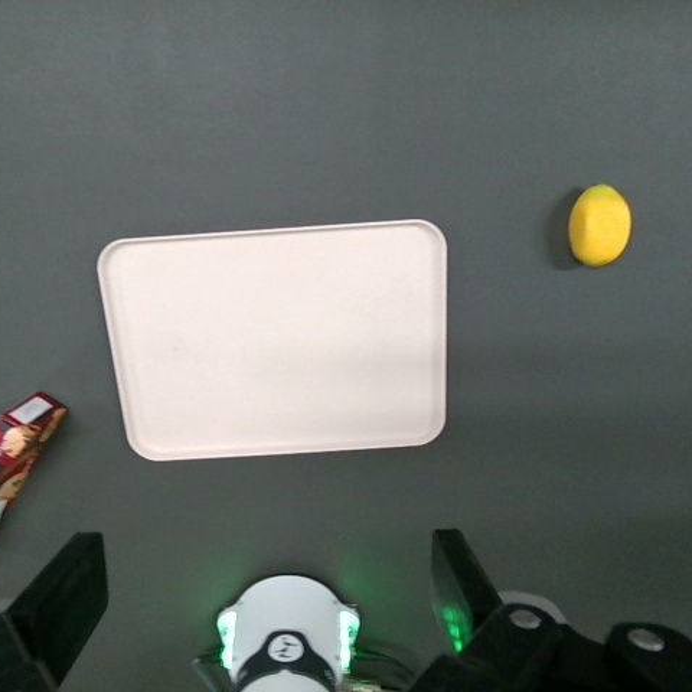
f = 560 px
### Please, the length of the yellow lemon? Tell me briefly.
Roughly 8.0 centimeters at its longest.

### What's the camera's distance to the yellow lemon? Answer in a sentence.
The depth is 54.9 centimeters.

